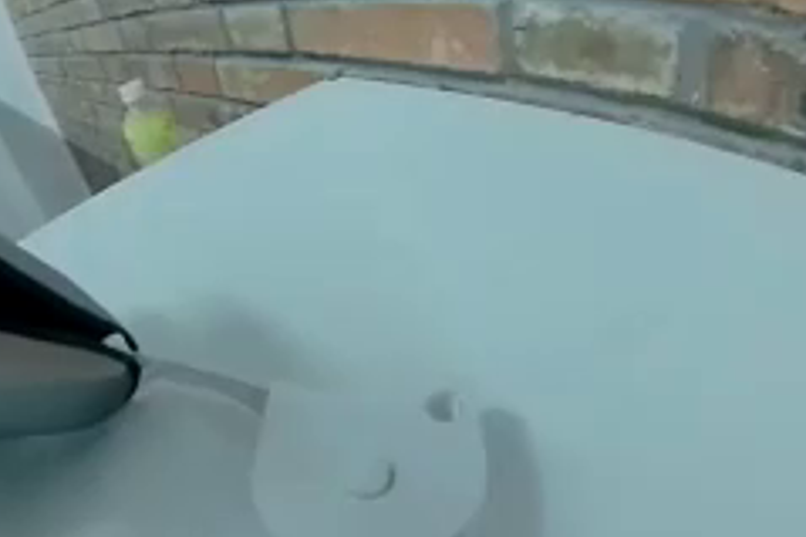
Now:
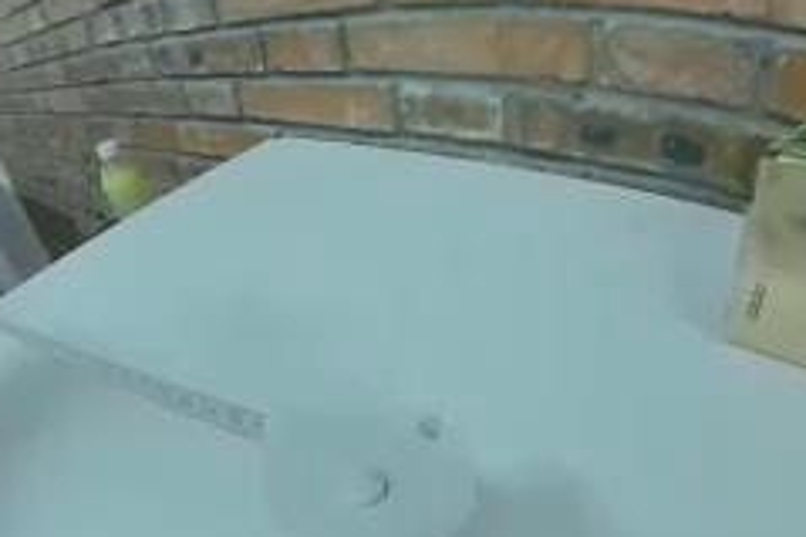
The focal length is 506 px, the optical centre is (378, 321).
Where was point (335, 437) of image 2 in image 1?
moved
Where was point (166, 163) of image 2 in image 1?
[207, 110]
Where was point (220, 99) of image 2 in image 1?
[266, 29]
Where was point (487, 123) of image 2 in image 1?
[650, 68]
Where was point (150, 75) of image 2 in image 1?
[186, 2]
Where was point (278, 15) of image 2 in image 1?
out of view
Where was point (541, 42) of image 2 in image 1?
out of view
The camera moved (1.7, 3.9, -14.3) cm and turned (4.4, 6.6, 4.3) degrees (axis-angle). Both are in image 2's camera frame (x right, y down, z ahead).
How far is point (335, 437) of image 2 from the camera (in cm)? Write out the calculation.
In image 1: it moved, so can't triangulate
Depth by eye ≈ 12.6 cm
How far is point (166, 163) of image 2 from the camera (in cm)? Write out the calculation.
In image 1: (207, 110)
Lens distortion: too large to triangulate
Depth by eye ≈ 78.1 cm
